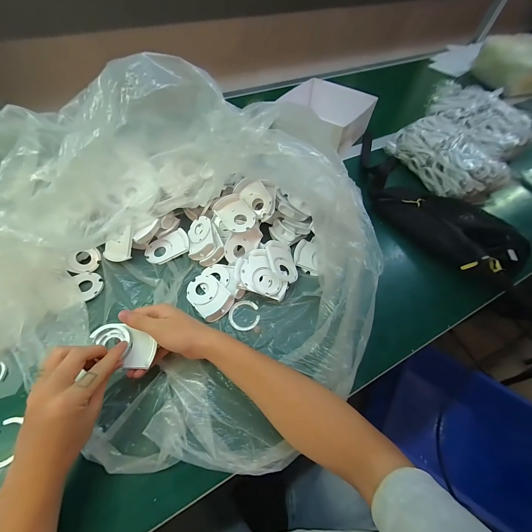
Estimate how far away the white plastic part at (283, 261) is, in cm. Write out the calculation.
Edges: (276, 240), (289, 283)
Actual span ≈ 8.2 cm
Span in pixels = √((289 − 276)² + (283 − 240)²) = 45 px
Focal length ≈ 230 px
Depth = focal length × actual span / span in pixels = 230 × 8.2 / 45 = 41.9 cm
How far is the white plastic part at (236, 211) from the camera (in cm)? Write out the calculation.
Edges: (221, 197), (248, 230)
Actual span ≈ 7.8 cm
Span in pixels = √((248 − 221)² + (230 − 197)²) = 43 px
Depth = focal length × actual span / span in pixels = 230 × 7.8 / 43 = 41.7 cm
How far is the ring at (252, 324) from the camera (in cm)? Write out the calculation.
Edges: (228, 316), (260, 316)
Actual span ≈ 5.3 cm
Span in pixels = 260 − 228 = 32 px
Depth = focal length × actual span / span in pixels = 230 × 5.3 / 32 = 38.1 cm
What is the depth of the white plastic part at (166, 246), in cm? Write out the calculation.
Edges: (146, 259), (188, 238)
Actual span ≈ 8.9 cm
Span in pixels = √((188 − 146)² + (259 − 238)²) = 47 px
Depth = focal length × actual span / span in pixels = 230 × 8.9 / 47 = 43.6 cm
